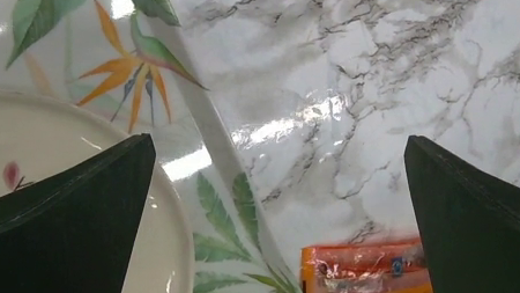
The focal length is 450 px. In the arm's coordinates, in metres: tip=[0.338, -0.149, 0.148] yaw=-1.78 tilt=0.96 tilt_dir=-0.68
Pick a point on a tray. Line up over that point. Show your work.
Tray: pixel (54, 9)
Where the gripper would land: (164, 113)
Offset right in the picture ≈ -0.054 m
Offset up in the picture ≈ 0.055 m
Picture right, in the arm's axes = (cos(yaw), sin(yaw)) = (cos(-1.78), sin(-1.78)) = (-0.208, -0.978)
Picture up, in the arm's axes = (-sin(yaw), cos(yaw)) = (0.978, -0.208)
Move = offset right · picture right + offset up · picture up = -0.054 · (-0.208, -0.978) + 0.055 · (0.978, -0.208) = (0.065, 0.041) m
New position = tip + move = (0.338, -0.149) + (0.065, 0.041) = (0.403, -0.108) m
Distance to move = √(0.065² + 0.041²) = 0.077 m
Lined up before the move (within 0.02 m)? 0.077 ≥ 0.02, so no
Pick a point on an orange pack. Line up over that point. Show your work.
Orange pack: pixel (359, 287)
Where the gripper would land: (164, 113)
Offset right in the picture ≈ 0.135 m
Offset up in the picture ≈ -0.134 m
Picture right, in the arm's axes = (cos(yaw), sin(yaw)) = (cos(-1.78), sin(-1.78)) = (-0.208, -0.978)
Picture up, in the arm's axes = (-sin(yaw), cos(yaw)) = (0.978, -0.208)
Move = offset right · picture right + offset up · picture up = 0.135 · (-0.208, -0.978) + (-0.134) · (0.978, -0.208) = (-0.159, -0.104) m
New position = tip + move = (0.338, -0.149) + (-0.159, -0.104) = (0.179, -0.253) m
Distance to move = √((-0.159)² + (-0.104)²) = 0.190 m
Lined up before the move (within 0.02 m)? 0.190 ≥ 0.02, so no
